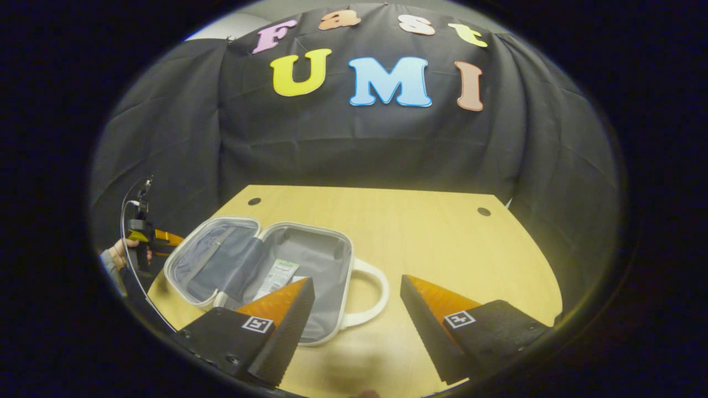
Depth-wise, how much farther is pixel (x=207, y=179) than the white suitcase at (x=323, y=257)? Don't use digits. three hundred seventy-nine millimetres
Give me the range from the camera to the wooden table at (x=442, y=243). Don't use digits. four hundred forty-nine millimetres
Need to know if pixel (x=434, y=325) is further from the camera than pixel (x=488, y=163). no
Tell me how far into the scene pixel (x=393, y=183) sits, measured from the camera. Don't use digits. eight hundred fifty-two millimetres
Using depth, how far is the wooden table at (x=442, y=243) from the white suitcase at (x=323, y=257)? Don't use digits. three hundred sixteen millimetres
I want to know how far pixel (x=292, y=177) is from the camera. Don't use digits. nine hundred twenty-three millimetres
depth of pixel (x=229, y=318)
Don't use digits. sixty-four millimetres
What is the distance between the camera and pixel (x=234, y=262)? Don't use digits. two hundred eighty-eight millimetres
